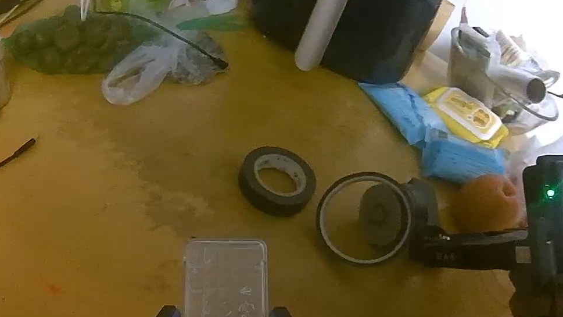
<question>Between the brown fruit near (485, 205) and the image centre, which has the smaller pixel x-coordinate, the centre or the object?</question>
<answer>The centre.</answer>
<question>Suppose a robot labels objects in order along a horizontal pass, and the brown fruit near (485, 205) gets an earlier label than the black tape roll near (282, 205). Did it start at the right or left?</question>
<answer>Right.</answer>
